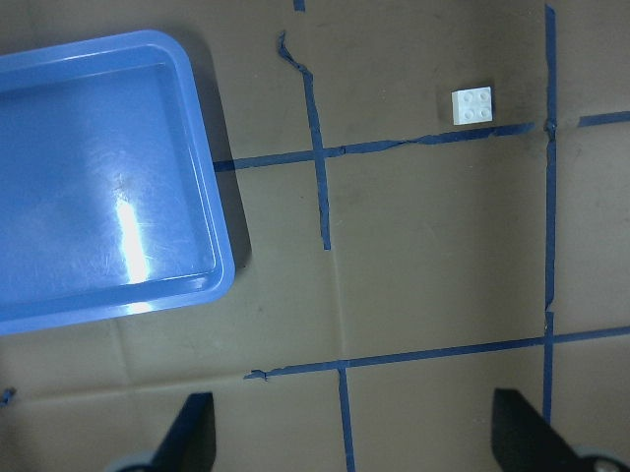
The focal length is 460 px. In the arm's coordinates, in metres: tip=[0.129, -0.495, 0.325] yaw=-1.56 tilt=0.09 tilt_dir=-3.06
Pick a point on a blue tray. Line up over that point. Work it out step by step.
Blue tray: pixel (112, 223)
Spot straight below the gripper: (327, 233)
Offset right in the image ≈ -0.225 m
Offset up in the image ≈ 0.014 m
Image right, in the arm's axes = (cos(yaw), sin(yaw)) = (cos(-1.56), sin(-1.56)) = (0.011, -1.000)
Image up, in the arm's axes = (-sin(yaw), cos(yaw)) = (1.000, 0.011)
Move = offset right · image right + offset up · image up = -0.225 · (0.011, -1.000) + 0.014 · (1.000, 0.011) = (0.012, 0.225) m
Goal = tip + move = (0.129, -0.495) + (0.012, 0.225) = (0.141, -0.270) m
Length of the move = √(0.012² + 0.225²) = 0.225 m
Lined up before moving (within 0.02 m)? 0.225 ≥ 0.02, so no
